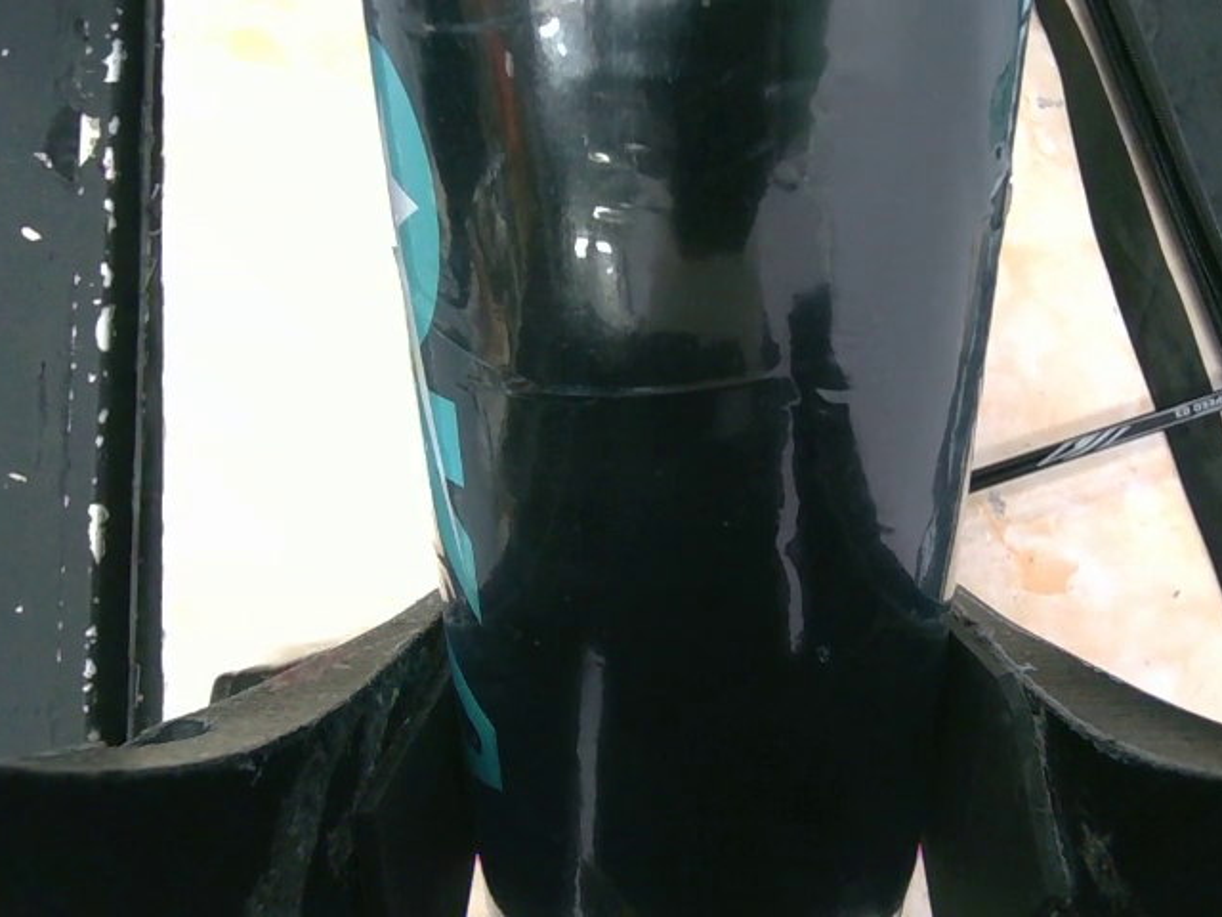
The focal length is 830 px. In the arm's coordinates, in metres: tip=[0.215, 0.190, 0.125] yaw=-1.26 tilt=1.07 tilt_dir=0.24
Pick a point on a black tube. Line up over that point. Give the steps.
Black tube: at (701, 172)
Where the gripper would land: (706, 577)
Gap right in the picture ≈ -0.010 m
Gap up in the picture ≈ 0.023 m
Picture right, in the arm's axes = (cos(yaw), sin(yaw)) = (cos(-1.26), sin(-1.26)) = (0.306, -0.952)
Picture up, in the arm's axes = (-sin(yaw), cos(yaw)) = (0.952, 0.306)
Move = gap right × picture right + gap up × picture up = -0.010 × (0.306, -0.952) + 0.023 × (0.952, 0.306) = (0.019, 0.017) m
Goal = tip + move = (0.215, 0.190) + (0.019, 0.017) = (0.234, 0.207) m
Length of the move = √(0.019² + 0.017²) = 0.025 m
Lined up before moving (within 0.02 m)? 0.025 ≥ 0.02, so no
